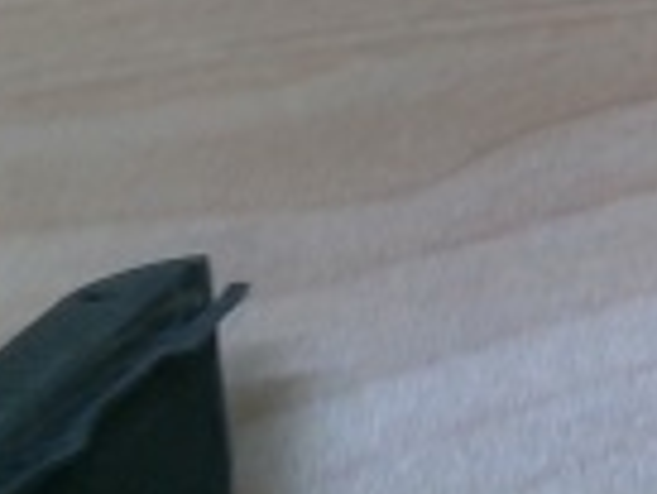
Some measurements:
(1) For the log: distance between the point at x=45, y=74 and the point at x=294, y=491?
Options: 117 millimeters | 228 millimeters | 60 millimeters
Solution: 60 millimeters
(2) Estimate the camera's range to the point at x=294, y=491.
Options: 249 millimeters | 24 millimeters | 114 millimeters | 52 millimeters
Solution: 114 millimeters
(3) Estimate the true distance between the point at x=553, y=405 and the point at x=299, y=486.
Options: 59 millimeters | 29 millimeters
Solution: 29 millimeters
(4) Estimate the distance from the camera to the point at x=294, y=98.
Options: 269 millimeters | 551 millimeters | 131 millimeters
Solution: 131 millimeters
